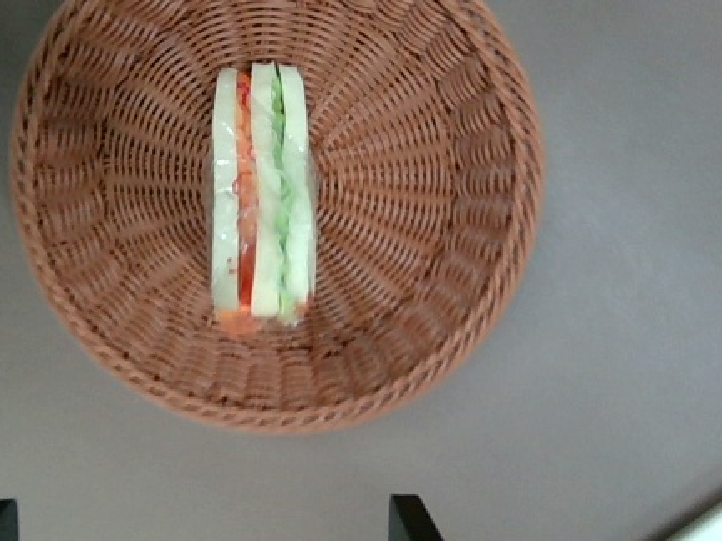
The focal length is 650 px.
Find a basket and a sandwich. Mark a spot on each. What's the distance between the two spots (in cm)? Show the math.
Basket: at (423, 141), depth ≈ 38.1 cm
Sandwich: at (261, 197), depth ≈ 31.6 cm
Difference across the image ≈ 10.0 cm
Depth difference = 38.1 - 31.6 = 6.5 cm
Total distance = √(difference across the image² + depth difference²) = √(10.0² + 6.5²) = 11.9 cm
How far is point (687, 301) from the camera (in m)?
0.415
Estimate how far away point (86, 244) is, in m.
0.391
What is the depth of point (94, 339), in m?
0.380
